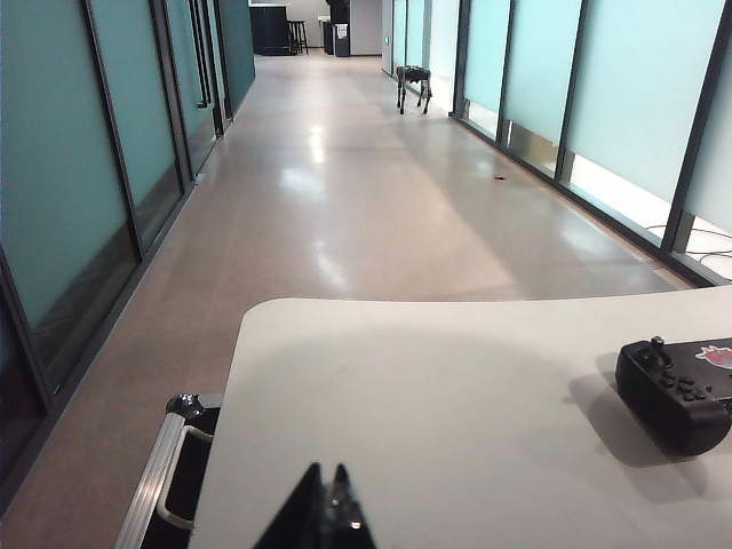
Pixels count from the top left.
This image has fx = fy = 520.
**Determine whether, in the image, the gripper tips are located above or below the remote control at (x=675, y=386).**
below

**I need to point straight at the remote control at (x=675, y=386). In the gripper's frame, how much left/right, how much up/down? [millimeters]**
right 253 mm and down 208 mm

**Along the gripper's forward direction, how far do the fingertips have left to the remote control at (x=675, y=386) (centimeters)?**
approximately 27.0 cm

